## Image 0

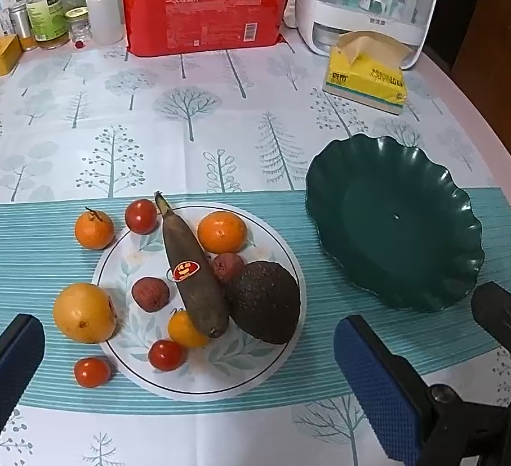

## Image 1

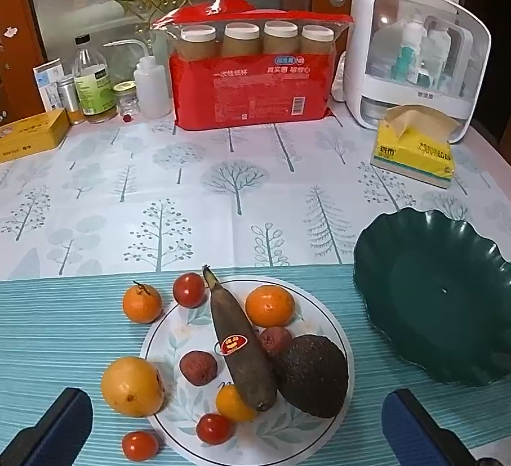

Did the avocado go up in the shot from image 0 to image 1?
no
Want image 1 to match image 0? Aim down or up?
down
